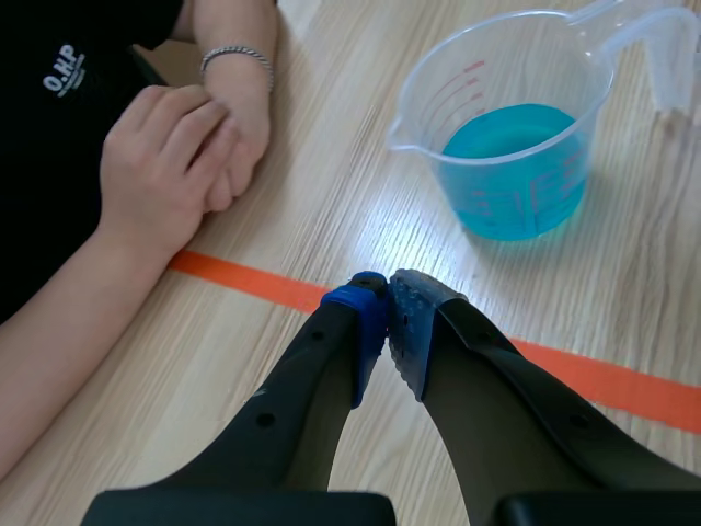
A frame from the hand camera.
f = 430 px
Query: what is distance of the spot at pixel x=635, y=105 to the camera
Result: The depth is 10.0in.
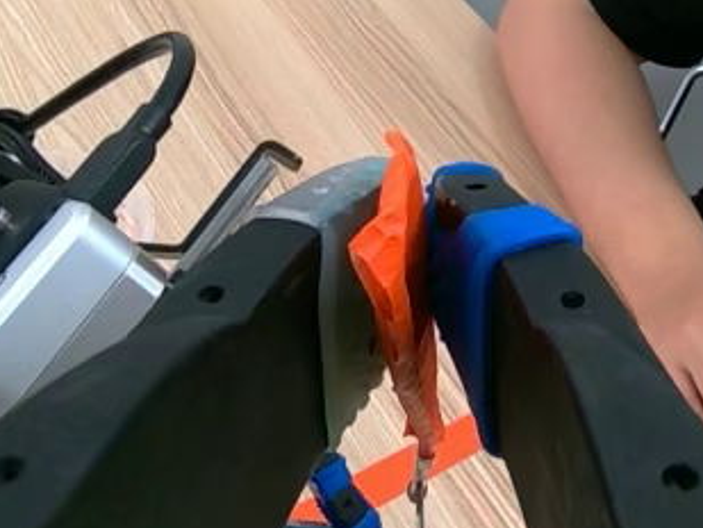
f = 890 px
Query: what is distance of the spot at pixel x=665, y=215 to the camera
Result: The depth is 19.6in.
